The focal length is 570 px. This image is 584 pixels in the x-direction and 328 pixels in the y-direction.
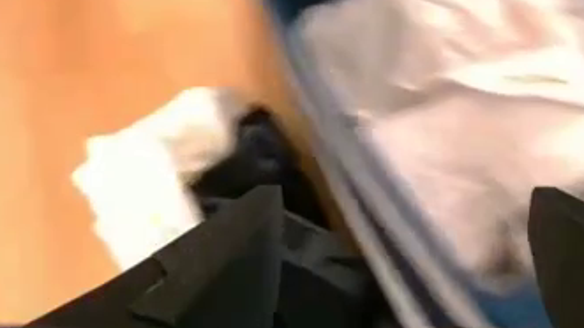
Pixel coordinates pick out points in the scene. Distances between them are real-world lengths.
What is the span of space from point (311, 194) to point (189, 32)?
0.200 metres

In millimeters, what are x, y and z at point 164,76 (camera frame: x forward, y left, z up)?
(513, 110, 78)

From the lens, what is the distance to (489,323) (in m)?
0.183

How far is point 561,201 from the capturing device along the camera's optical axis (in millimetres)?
91

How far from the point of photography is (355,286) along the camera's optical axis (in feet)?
1.237

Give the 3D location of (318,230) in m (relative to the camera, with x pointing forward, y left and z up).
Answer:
(0.393, -0.019, -0.044)

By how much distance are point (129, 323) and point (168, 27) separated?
19.75 inches

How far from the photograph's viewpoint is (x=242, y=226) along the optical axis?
0.279ft

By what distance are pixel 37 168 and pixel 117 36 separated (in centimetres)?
13.5

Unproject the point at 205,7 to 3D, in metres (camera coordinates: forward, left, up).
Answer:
(0.541, 0.080, 0.148)

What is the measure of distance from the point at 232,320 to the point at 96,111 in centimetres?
45.6

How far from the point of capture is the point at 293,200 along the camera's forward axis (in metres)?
0.433

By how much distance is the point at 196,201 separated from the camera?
43.6 cm

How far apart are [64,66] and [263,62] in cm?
17.2

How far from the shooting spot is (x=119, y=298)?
6.6 cm

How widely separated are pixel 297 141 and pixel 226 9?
15.3cm

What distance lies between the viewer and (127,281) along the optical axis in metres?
0.071

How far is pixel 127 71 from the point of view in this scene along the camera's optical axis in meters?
0.514
